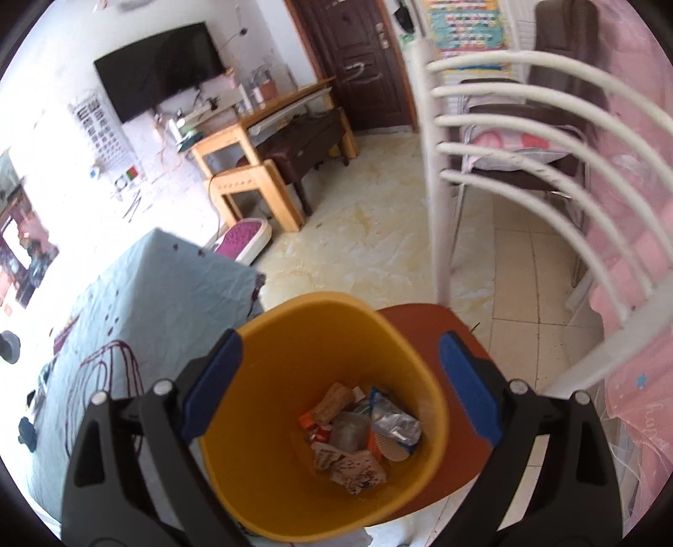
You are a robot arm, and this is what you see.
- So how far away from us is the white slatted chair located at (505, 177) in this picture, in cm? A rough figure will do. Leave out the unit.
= 64
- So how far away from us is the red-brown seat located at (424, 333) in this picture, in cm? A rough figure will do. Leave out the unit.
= 41
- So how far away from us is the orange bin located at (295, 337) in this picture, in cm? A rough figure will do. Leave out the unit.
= 28
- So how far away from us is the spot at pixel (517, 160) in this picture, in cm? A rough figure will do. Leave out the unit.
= 19
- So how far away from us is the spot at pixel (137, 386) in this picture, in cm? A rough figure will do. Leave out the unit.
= 14
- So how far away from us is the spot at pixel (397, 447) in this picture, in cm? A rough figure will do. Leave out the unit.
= 29
